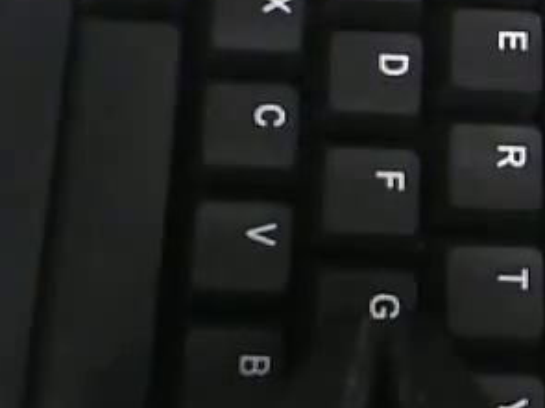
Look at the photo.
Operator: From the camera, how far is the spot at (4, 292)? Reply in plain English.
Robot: The depth of the spot at (4, 292) is 5.6 in.
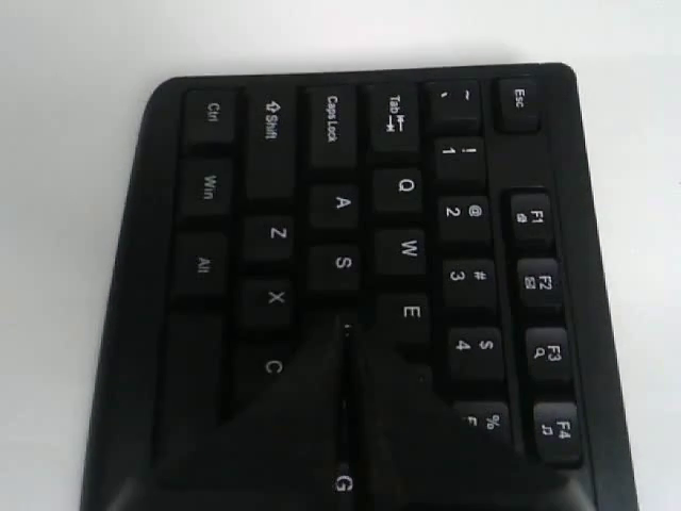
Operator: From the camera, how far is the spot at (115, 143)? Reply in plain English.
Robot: The depth of the spot at (115, 143) is 7.2 in.
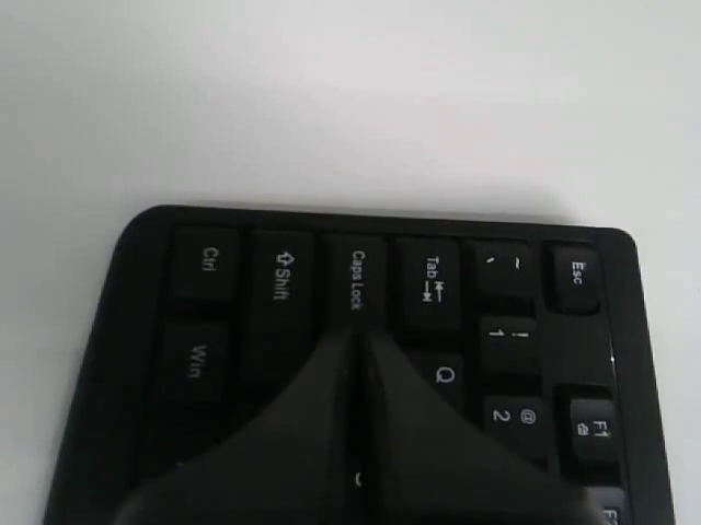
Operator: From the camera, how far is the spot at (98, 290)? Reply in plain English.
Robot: The depth of the spot at (98, 290) is 5.8 in.
